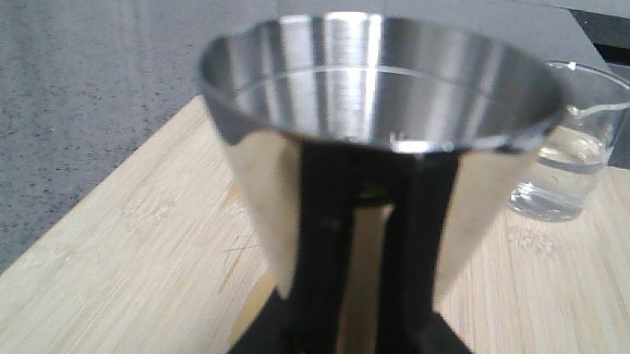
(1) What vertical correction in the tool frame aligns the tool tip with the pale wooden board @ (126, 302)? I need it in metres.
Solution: down by 0.033
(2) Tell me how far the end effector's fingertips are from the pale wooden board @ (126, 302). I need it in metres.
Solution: 0.097
